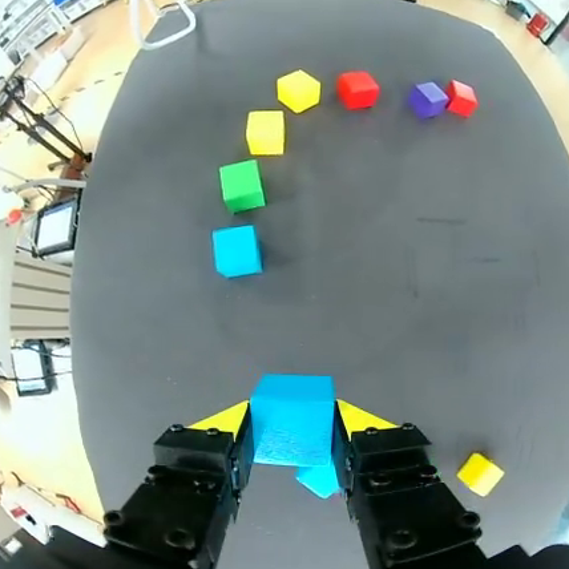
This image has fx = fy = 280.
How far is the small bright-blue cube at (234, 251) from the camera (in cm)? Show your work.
Actual span ≈ 3.2 cm
Endpoints: (214, 255), (258, 248)
Span in pixels = √((258 - 214)² + (255 - 248)²) = 45 px
Depth = focal length · actual span / span in pixels = 280 · 3.2 / 45 = 19.9 cm
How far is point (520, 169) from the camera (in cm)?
23.4
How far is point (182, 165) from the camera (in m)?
0.229
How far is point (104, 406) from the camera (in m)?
0.211
